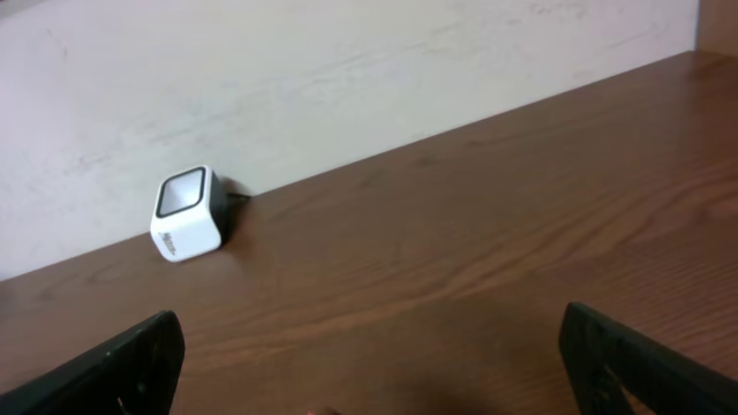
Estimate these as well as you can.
**Give the range difference of the small white scanner at 186,216 relative to the brown wooden table at 484,254. (Unit: cm) Use a full sentence.**
The small white scanner at 186,216 is more remote from the camera than the brown wooden table at 484,254 by 14.4 cm.

**Give me the depth of the pale wall at 345,58. (Unit: cm) Use a full sentence.**
The camera sees the pale wall at 345,58 at a depth of 51.6 cm.

**Determine whether the surface at 549,235 is positioned farther from the camera than the surface at 292,171. Write 1 for yes and 0 for no.**
0

**The surface at 326,247 and the surface at 559,289: which one is nearer to the camera? Use a full sentence.**
In this photo, of the surface at 326,247 and the surface at 559,289, the one closer to the camera is the surface at 559,289.

**Tell me how far into the scene the surface at 582,118 sits, measured from the camera. (Unit: cm) Use a full sentence.**
Seen from the camera, the surface at 582,118 lies at a depth of 48.3 cm.

**So how far away from us is the surface at 23,309 in this picture in cm? Use a full sentence.**
The range from the camera to the surface at 23,309 is 54.1 cm.

